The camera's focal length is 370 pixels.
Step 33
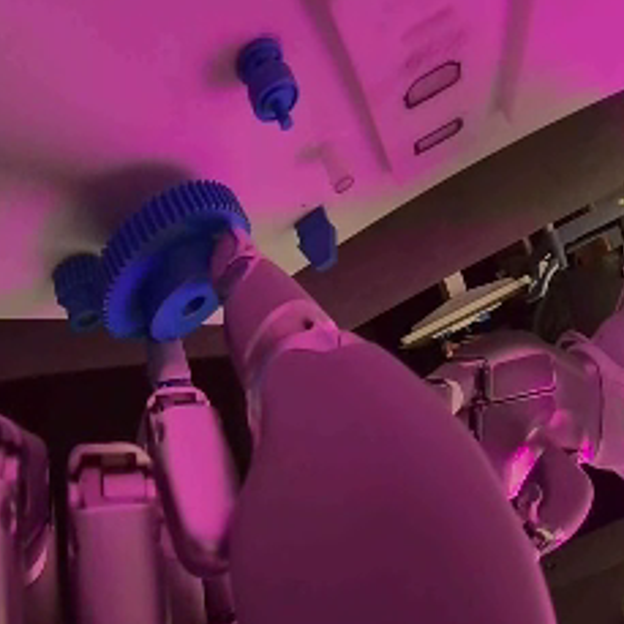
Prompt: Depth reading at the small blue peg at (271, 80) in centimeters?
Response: 9.9

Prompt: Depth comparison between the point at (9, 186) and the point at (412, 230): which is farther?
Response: point at (412, 230)

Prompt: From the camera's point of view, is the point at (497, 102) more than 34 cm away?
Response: No

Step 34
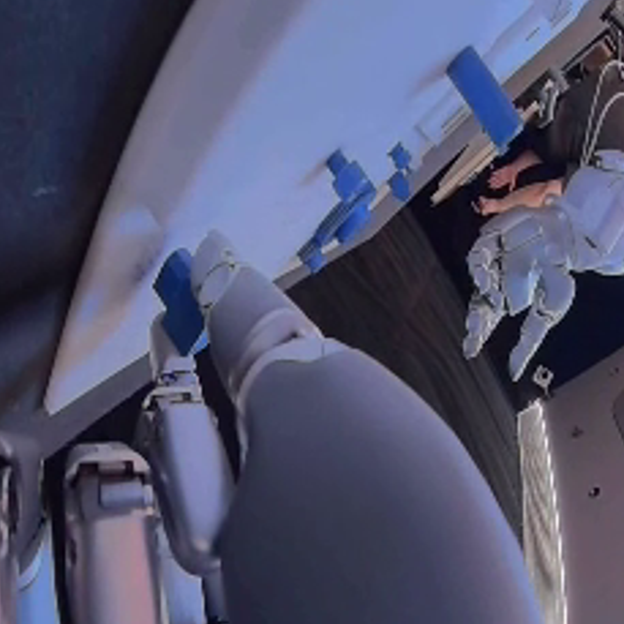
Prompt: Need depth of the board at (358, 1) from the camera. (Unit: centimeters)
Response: 7.1

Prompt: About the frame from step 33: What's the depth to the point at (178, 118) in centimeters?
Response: 10.9

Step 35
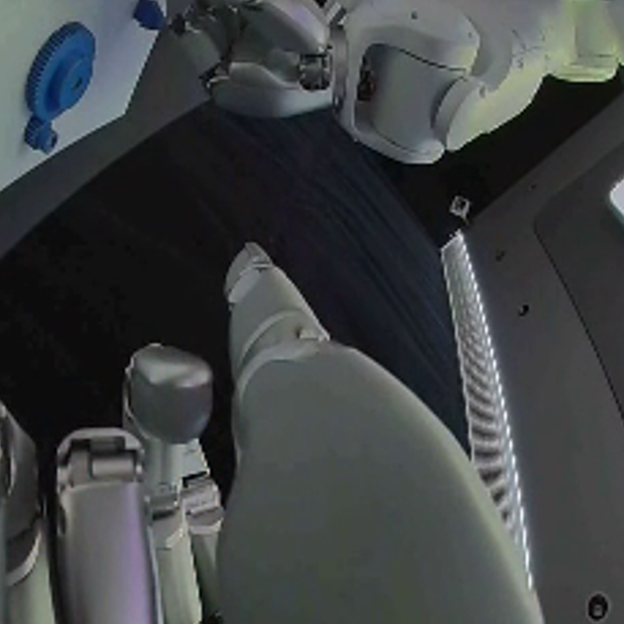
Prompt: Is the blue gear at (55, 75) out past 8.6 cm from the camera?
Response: Yes

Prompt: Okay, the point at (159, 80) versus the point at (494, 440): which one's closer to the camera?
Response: point at (159, 80)

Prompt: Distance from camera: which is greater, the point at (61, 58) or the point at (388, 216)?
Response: point at (388, 216)

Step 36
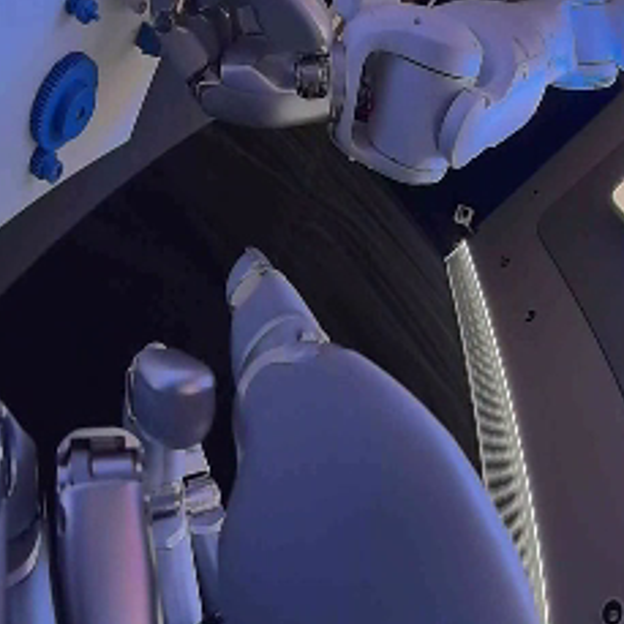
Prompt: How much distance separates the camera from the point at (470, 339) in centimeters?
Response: 231.4

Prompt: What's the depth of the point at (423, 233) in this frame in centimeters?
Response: 297.3

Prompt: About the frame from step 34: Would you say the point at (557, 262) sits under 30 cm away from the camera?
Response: No

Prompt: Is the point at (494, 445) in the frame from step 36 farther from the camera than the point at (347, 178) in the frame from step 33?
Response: Yes

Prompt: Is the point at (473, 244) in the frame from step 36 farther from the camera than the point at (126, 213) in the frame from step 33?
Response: Yes

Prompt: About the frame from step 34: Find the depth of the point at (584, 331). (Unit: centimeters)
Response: 253.0

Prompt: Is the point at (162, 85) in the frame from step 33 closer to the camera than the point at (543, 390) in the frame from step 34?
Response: Yes

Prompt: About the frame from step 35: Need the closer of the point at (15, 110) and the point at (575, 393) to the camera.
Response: point at (15, 110)

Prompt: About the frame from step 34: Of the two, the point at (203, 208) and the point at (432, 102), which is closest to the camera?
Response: point at (203, 208)

